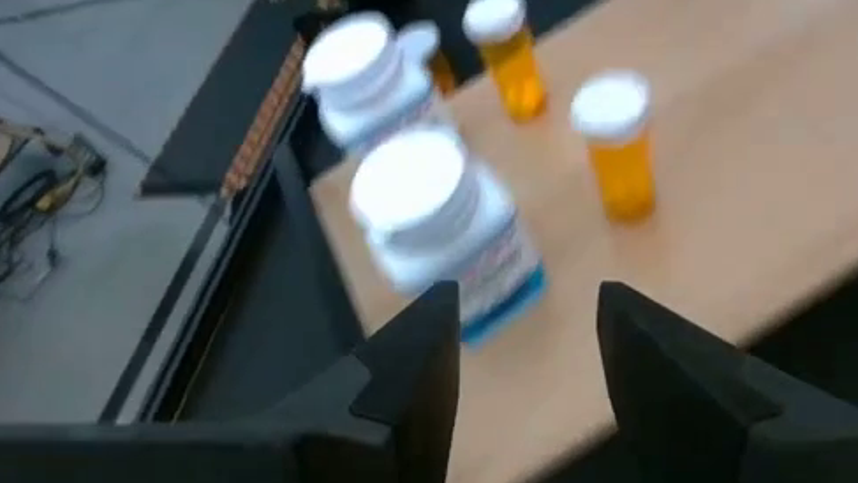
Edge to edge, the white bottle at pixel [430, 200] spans 4.7cm.
